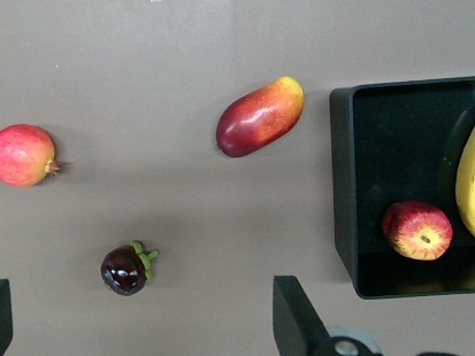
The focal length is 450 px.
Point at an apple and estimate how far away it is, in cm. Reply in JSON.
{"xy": [415, 226], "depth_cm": 52.3}
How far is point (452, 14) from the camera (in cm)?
54.6
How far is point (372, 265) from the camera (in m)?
0.561
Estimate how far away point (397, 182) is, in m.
0.578
